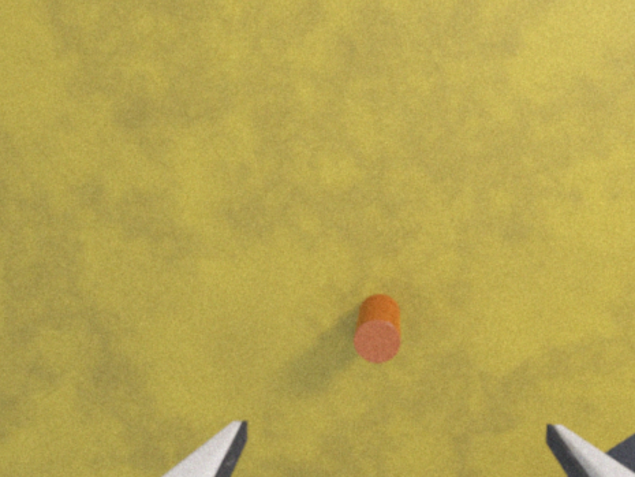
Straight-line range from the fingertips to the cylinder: 0.154 m.
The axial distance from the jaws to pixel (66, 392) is 0.215 m.
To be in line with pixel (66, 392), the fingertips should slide 0.228 m left.
